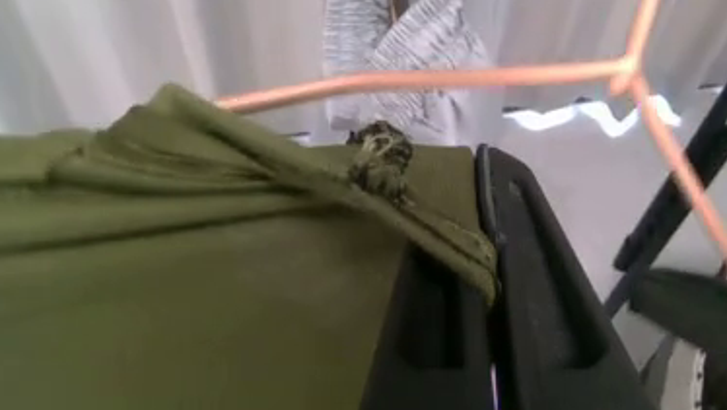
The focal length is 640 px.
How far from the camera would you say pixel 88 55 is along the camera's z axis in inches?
50.22

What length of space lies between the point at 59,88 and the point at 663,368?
124.9 cm

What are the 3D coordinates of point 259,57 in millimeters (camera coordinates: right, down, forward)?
(-219, -318, 1368)

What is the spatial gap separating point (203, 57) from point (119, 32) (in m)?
0.158

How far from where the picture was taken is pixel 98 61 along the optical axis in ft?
4.221

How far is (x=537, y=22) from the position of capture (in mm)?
1362

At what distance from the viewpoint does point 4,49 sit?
1.213 meters

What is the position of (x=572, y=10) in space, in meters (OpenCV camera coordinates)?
(0.466, -0.433, 1.354)

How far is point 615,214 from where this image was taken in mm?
1513

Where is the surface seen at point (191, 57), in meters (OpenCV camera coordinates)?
(-0.344, -0.300, 1.303)

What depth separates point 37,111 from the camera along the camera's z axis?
134.2 cm

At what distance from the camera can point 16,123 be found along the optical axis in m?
1.296

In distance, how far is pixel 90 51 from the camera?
126.8 cm

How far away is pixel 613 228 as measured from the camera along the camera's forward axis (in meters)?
1.488
